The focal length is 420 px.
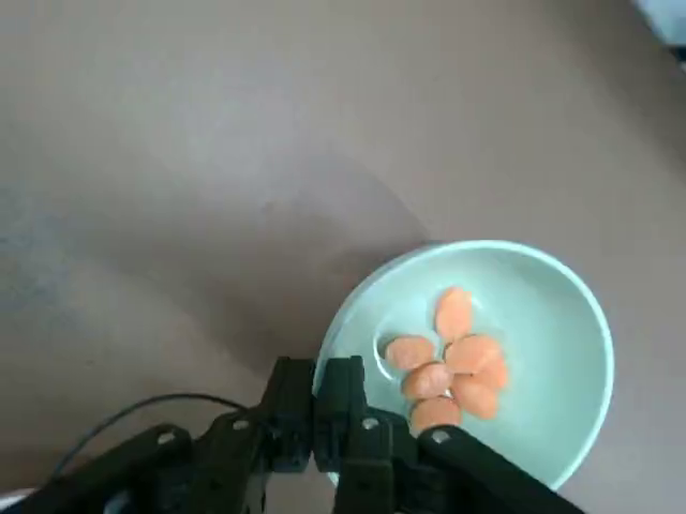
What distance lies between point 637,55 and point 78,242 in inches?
12.67

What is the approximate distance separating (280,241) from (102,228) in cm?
8.7

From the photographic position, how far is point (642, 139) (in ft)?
0.799

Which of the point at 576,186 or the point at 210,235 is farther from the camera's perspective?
the point at 576,186

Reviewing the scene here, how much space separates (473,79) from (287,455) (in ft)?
0.684

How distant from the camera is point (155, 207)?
205mm

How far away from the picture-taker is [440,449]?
3.69 inches

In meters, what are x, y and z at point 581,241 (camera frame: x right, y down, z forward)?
(0.138, -0.012, 0.242)

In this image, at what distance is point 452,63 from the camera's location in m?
0.223

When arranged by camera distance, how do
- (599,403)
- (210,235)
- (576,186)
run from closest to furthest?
1. (599,403)
2. (210,235)
3. (576,186)

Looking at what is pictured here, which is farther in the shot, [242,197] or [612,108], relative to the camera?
[612,108]

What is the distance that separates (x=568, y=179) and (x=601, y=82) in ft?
0.193

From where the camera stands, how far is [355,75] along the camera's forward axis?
21.6 centimetres

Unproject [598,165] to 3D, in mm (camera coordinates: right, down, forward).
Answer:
(148, -56, 241)

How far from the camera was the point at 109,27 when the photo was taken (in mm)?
196

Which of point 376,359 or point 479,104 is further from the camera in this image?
point 479,104

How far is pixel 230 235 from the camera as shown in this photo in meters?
0.212

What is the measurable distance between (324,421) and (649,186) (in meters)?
0.248

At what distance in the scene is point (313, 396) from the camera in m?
0.124

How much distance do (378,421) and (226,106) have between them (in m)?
0.170

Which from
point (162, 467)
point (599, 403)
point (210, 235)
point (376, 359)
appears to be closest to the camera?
point (162, 467)

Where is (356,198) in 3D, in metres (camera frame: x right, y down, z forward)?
(0.005, -0.033, 0.220)

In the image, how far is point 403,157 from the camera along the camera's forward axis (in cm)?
22.3
